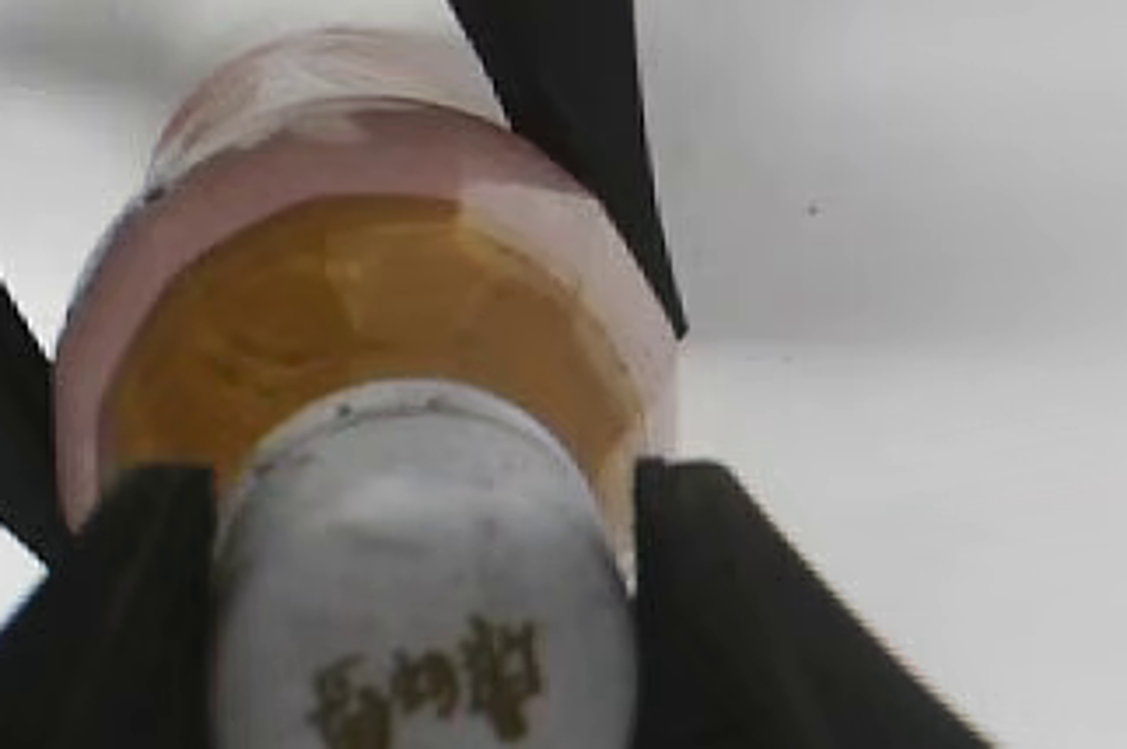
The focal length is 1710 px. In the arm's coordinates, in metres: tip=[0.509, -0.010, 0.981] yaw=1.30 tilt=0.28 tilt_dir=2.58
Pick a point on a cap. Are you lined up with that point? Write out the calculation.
Cap: pixel (421, 670)
Where the gripper would land: (429, 597)
Error right in the image ≈ -0.002 m
Error up in the image ≈ 0.001 m
Image right, in the arm's axes = (cos(yaw), sin(yaw)) = (cos(1.30), sin(1.30)) = (0.267, 0.964)
Image up, in the arm's axes = (-sin(yaw), cos(yaw)) = (-0.964, 0.267)
Move = error right × image right + error up × image up = -0.002 × (0.267, 0.964) + 0.001 × (-0.964, 0.267) = (-0.001, -0.002) m
Target = tip + move = (0.509, -0.010) + (-0.001, -0.002) = (0.508, -0.012) m
Length of the move = √((-0.001)² + (-0.002)²) = 0.002 m
Lined up (within 0.02 m)? 0.002 < 0.02, so yes
